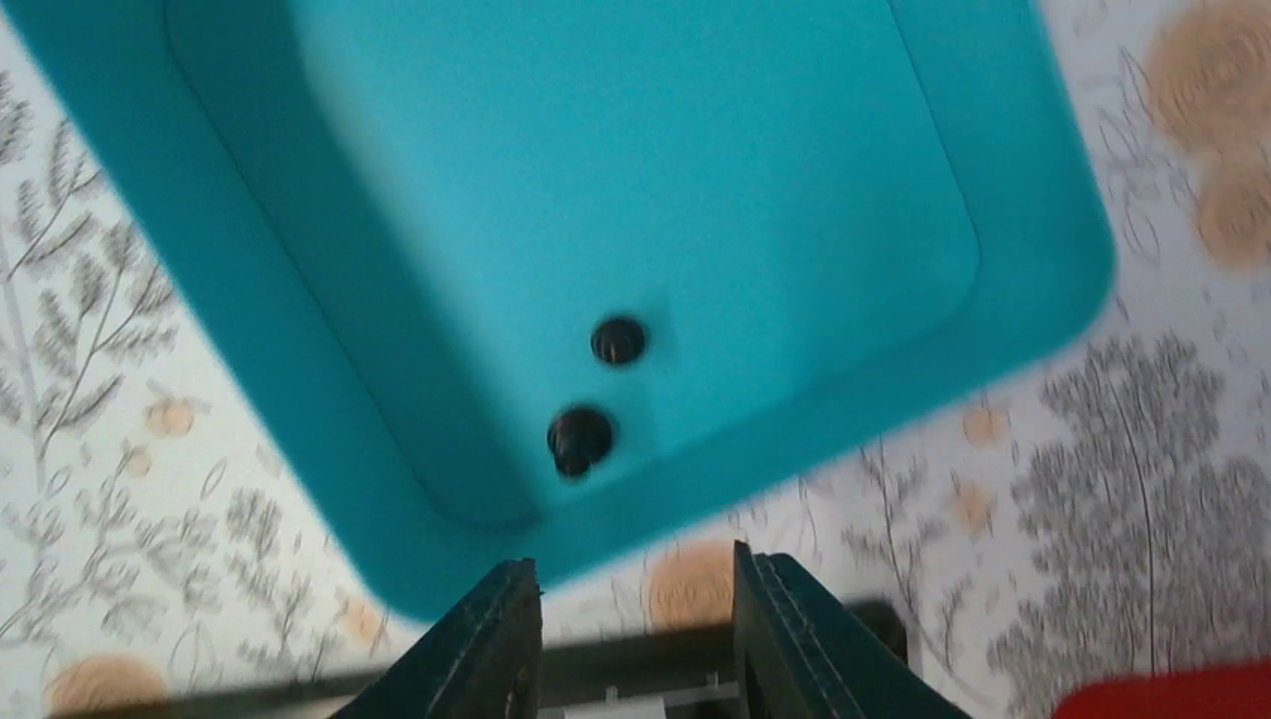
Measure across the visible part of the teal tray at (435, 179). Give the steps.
Actual size ≈ 19.3 cm
Opposite edges: (195, 309), (1096, 309)
Size in pixels = 1096 − 195 = 901 px
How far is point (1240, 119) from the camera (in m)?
0.19
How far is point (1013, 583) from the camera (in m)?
0.21
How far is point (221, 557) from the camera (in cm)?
20.5
